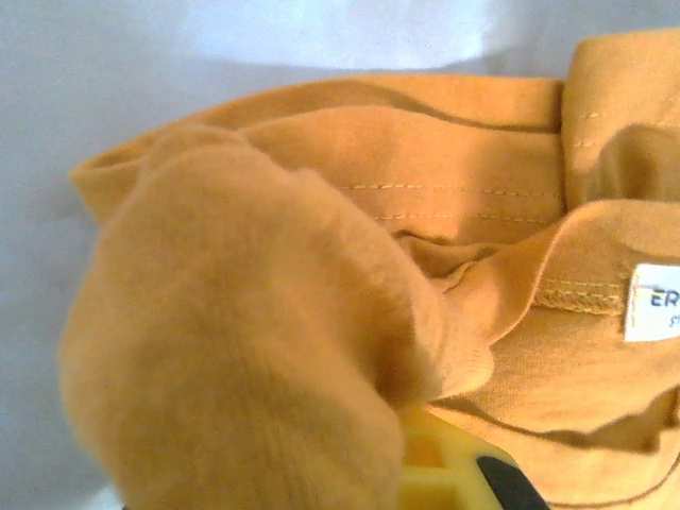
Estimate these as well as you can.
Along the camera's viewing axis, the white neck label located at (653, 303) is 3.5 in out.
Along the camera's viewing axis, the spot at pixel (462, 410) is 3.8 in out.
The distance from the spot at pixel (181, 311) to the white neck label located at (653, 303) is 3.8 in.
Relative to the camera, the spot at pixel (542, 288) sits at a depth of 3.5 in.
The estimated distance from the spot at pixel (542, 288) to the spot at pixel (522, 265) is 0.3 in.
The camera's distance to the spot at pixel (233, 52) comes out to 2.9 in.
Along the camera's viewing axis, the spot at pixel (673, 333) is 3.7 in out.
Measured point to point, the spot at pixel (358, 40) and the spot at pixel (233, 52) are 1.0 in apart.
